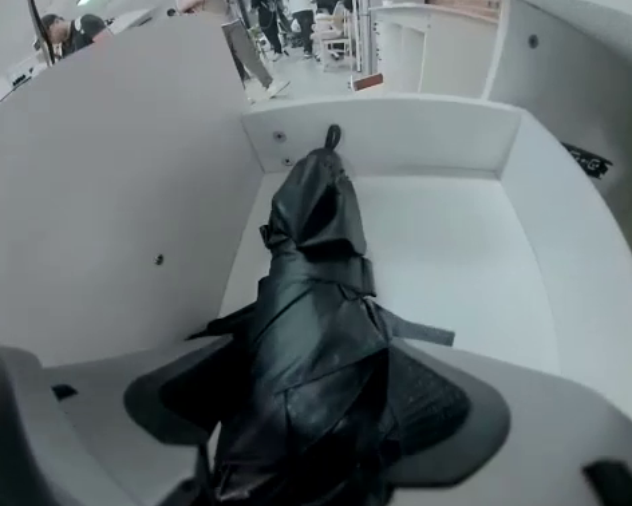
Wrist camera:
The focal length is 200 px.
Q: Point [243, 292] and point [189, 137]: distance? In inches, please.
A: 5.3in
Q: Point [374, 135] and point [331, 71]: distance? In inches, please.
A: 115.0in
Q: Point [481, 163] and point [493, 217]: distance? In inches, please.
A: 2.7in
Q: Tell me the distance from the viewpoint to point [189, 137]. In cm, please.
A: 12.1cm
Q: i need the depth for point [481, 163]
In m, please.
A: 0.179m
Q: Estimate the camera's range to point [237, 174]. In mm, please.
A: 182mm
